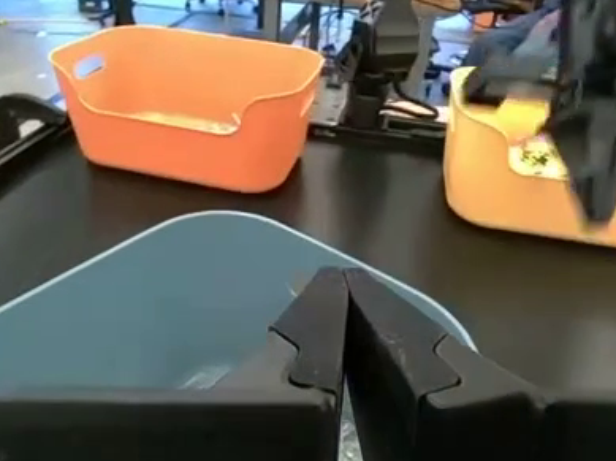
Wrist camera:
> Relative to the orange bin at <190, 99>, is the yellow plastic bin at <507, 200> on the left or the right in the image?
right
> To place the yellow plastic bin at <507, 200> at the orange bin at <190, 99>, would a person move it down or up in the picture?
up
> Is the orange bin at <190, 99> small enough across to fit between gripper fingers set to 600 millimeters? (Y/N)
Y
